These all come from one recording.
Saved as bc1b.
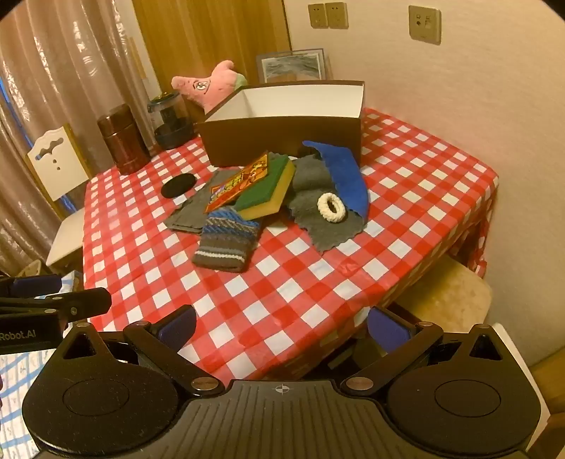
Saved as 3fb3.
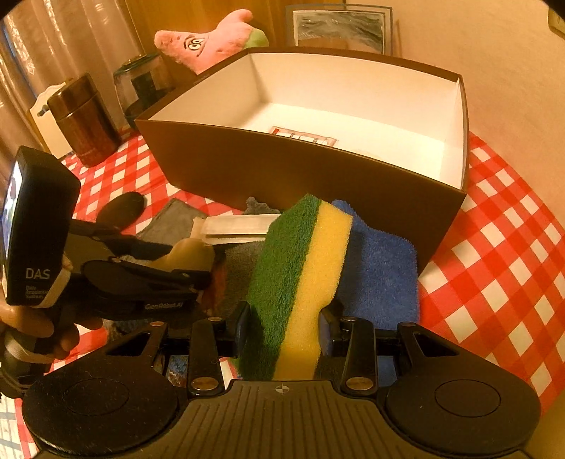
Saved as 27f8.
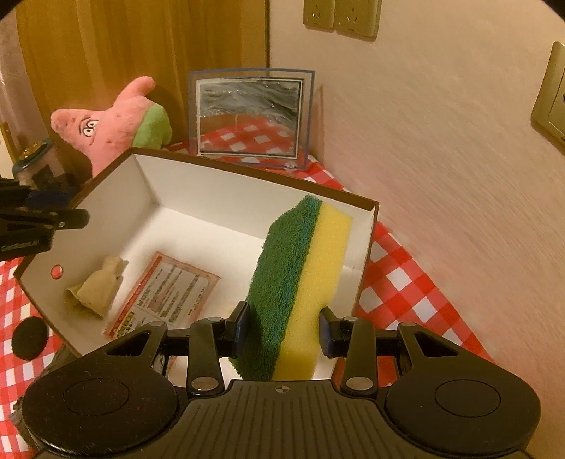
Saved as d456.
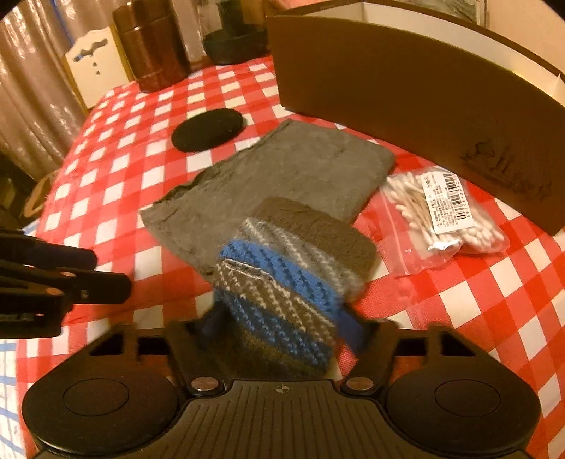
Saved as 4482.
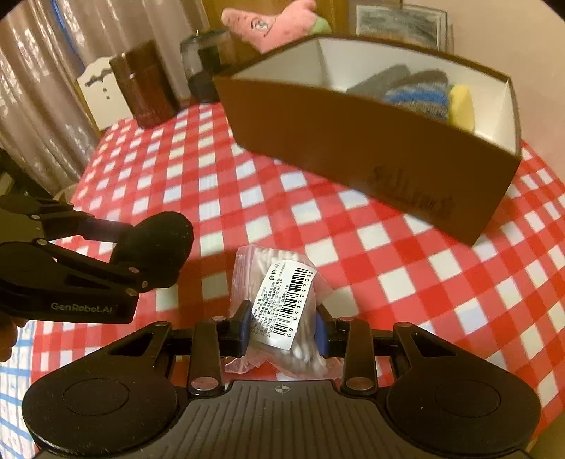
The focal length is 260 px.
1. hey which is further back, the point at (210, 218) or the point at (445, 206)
Farther: the point at (210, 218)
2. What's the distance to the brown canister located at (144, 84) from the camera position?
It's roughly 0.412 m from the lens.
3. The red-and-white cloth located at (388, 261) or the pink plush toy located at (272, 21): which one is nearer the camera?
The red-and-white cloth, I think.
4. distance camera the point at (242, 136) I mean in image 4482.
Its depth is about 0.340 m.
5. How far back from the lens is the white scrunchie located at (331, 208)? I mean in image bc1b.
It's about 0.426 m away.
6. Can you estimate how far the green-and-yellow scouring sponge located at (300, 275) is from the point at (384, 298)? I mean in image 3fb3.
They're about 0.086 m apart.
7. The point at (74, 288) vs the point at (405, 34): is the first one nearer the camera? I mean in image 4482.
Yes
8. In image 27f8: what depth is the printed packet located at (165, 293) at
It's 0.303 m away.
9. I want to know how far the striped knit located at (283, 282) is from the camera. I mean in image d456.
It's 0.123 m away.
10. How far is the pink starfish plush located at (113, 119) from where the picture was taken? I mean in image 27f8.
That's 0.338 m.
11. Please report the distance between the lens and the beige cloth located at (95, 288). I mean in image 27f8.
Close to 0.279 m.
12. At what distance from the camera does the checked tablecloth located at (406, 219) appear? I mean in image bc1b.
Depth: 0.392 m.
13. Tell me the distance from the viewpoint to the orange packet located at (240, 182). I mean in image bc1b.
Its depth is about 0.449 m.
